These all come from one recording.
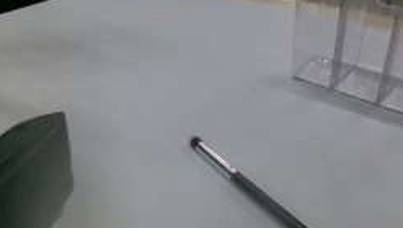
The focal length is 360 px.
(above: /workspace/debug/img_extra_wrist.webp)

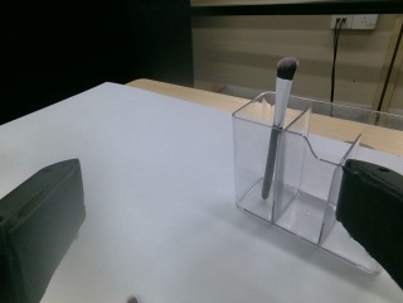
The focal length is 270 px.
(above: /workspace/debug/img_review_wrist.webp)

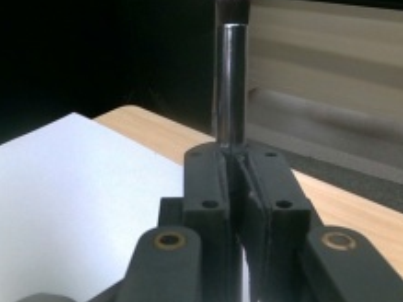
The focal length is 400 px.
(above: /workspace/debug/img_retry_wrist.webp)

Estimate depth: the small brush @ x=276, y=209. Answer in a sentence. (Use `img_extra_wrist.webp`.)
Seen from the camera, the small brush @ x=276, y=209 lies at a depth of 20.9 cm.
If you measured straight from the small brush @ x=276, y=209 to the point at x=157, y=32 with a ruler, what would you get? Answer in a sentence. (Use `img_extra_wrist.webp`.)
distance from the small brush @ x=276, y=209 to the point at x=157, y=32 is roughly 31.9 cm
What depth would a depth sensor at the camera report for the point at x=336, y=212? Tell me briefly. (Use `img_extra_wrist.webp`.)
The camera depth at the point at x=336, y=212 is 20.9 cm.
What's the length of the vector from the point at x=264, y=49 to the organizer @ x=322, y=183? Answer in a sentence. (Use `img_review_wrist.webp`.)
The organizer @ x=322, y=183 lies at a distance from the point at x=264, y=49 of about 139.4 cm.
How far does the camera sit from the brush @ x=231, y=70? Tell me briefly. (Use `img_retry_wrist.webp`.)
Measured from the camera, the brush @ x=231, y=70 is 10.8 cm away.
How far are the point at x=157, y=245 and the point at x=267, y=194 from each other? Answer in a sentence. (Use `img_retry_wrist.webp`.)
The direct distance between the point at x=157, y=245 and the point at x=267, y=194 works out to 2.5 cm.
